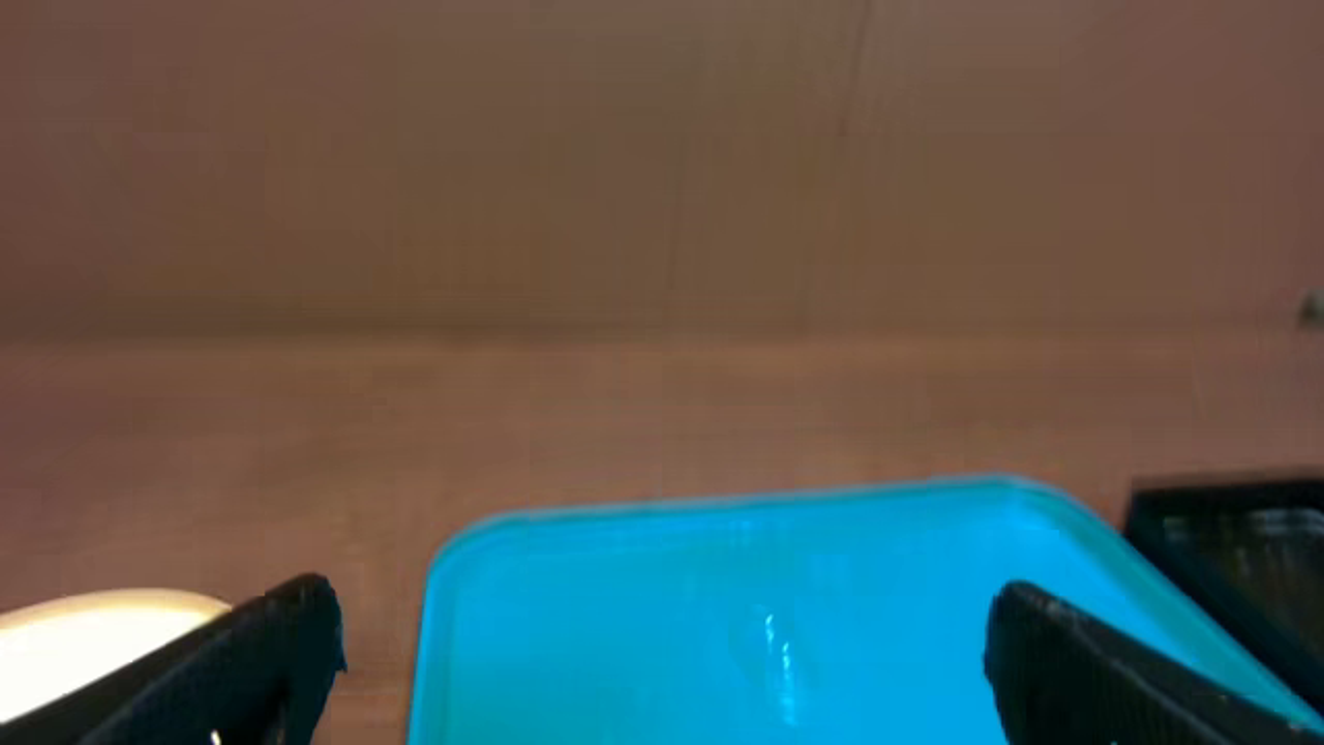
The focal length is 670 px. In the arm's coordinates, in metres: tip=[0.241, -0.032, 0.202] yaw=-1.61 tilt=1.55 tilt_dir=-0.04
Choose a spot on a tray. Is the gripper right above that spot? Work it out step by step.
Tray: at (764, 619)
Spot straight below the gripper: below the picture
Error right in the picture: about 0.072 m
Error up in the picture: about 0.190 m
Picture right, in the arm's axes = (cos(yaw), sin(yaw)) = (cos(-1.61), sin(-1.61)) = (-0.039, -0.999)
Picture up, in the arm's axes = (-sin(yaw), cos(yaw)) = (0.999, -0.039)
Move = error right * picture right + error up * picture up = 0.072 * (-0.039, -0.999) + 0.190 * (0.999, -0.039) = (0.187, -0.079) m
New position = tip + move = (0.241, -0.032) + (0.187, -0.079) = (0.428, -0.111) m
Distance to move = sqrt(0.187^2 + (-0.079)^2) = 0.203 m
Lined up (within 0.02 m)? 0.203 >= 0.02, so no
